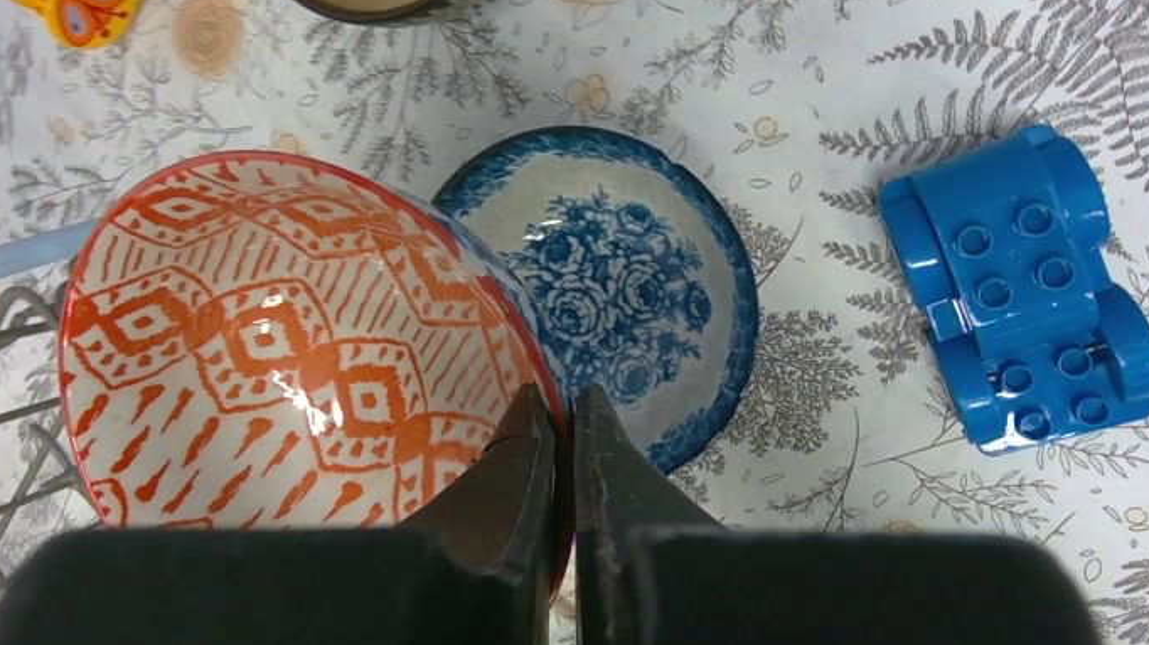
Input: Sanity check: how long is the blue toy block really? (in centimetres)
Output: 9.4
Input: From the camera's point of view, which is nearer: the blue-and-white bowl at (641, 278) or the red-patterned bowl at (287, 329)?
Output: red-patterned bowl
